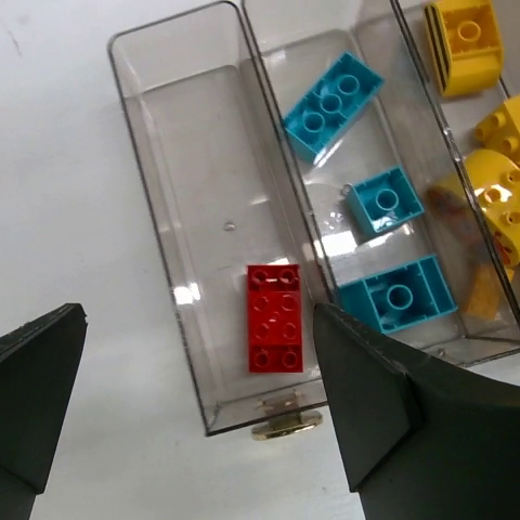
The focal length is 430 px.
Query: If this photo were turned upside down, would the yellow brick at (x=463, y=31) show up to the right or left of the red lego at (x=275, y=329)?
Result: left
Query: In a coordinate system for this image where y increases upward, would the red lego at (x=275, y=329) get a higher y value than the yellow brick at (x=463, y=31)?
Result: no
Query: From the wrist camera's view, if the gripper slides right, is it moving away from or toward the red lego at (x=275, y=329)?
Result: toward
